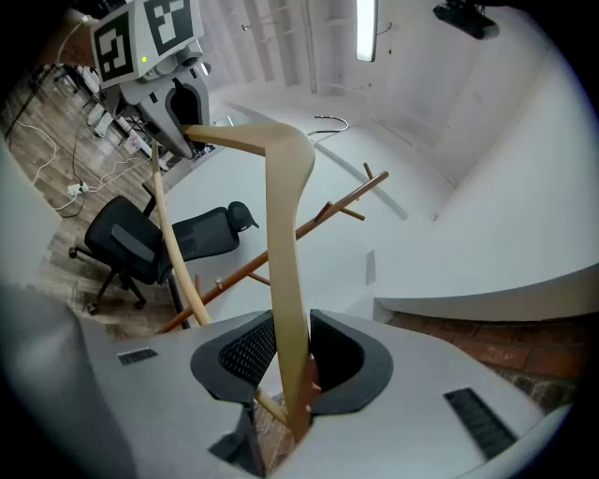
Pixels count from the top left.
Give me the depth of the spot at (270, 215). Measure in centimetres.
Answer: Roughly 10.3 cm.
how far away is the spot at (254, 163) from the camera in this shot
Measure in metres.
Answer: It's roughly 1.414 m from the lens.
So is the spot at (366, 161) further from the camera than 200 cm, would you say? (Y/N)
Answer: N.
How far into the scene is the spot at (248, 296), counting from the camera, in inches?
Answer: Approximately 38.1 in.
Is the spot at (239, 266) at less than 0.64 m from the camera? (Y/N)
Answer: N.
